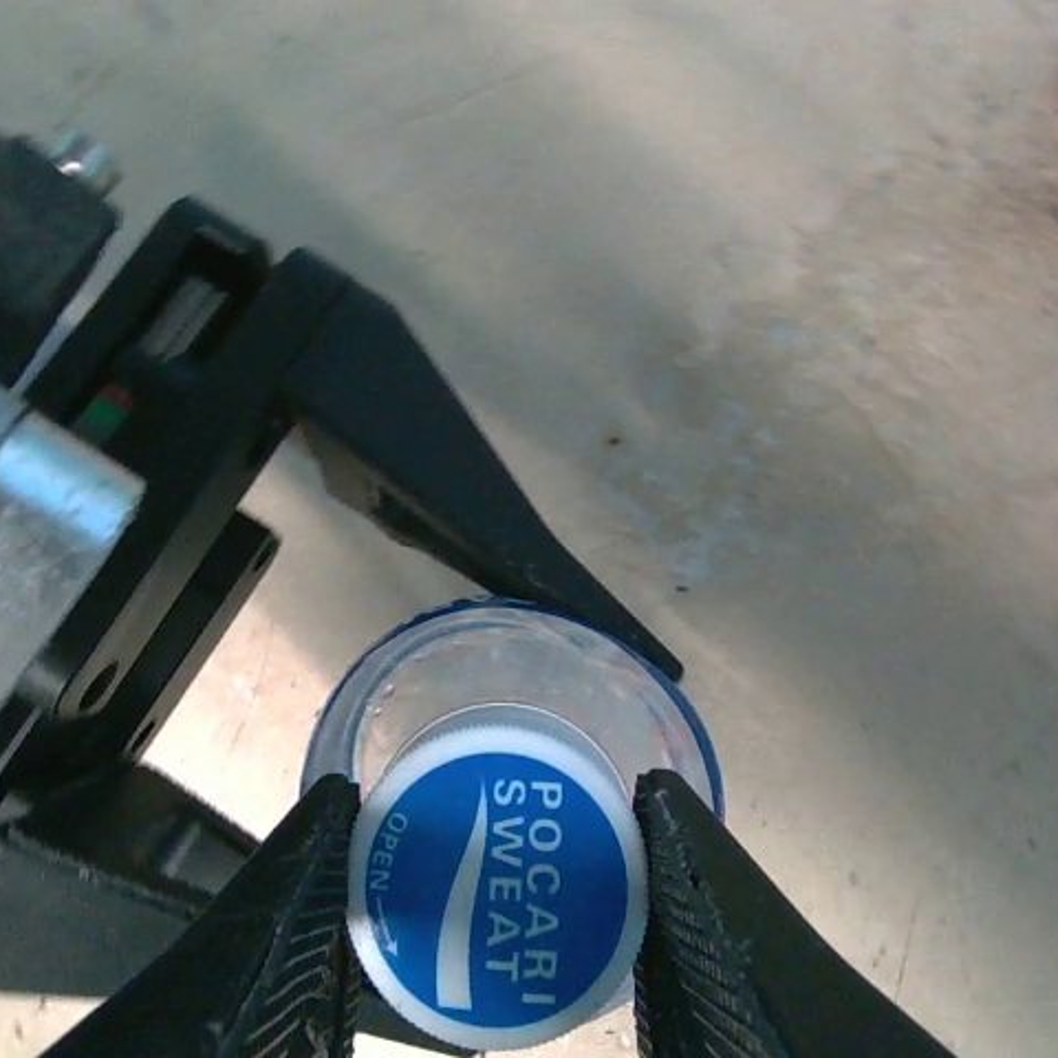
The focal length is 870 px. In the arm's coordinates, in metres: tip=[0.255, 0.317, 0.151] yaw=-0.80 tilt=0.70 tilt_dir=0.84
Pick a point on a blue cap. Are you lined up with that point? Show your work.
Blue cap: pixel (497, 865)
Going straight down, the gripper lands at: (498, 818)
Gap right in the picture ≈ 0.001 m
Gap up in the picture ≈ -0.003 m
Picture right, in the arm's axes = (cos(yaw), sin(yaw)) = (cos(-0.80), sin(-0.80)) = (0.697, -0.717)
Picture up, in the arm's axes = (-sin(yaw), cos(yaw)) = (0.717, 0.697)
Move = gap right × picture right + gap up × picture up = 0.001 × (0.697, -0.717) + (-0.003) × (0.717, 0.697) = (-0.001, -0.003) m
Target = tip + move = (0.255, 0.317) + (-0.001, -0.003) = (0.254, 0.314) m
Distance to move = √((-0.001)² + (-0.003)²) = 0.003 m
Lined up (within 0.02 m)? 0.003 < 0.02, so yes
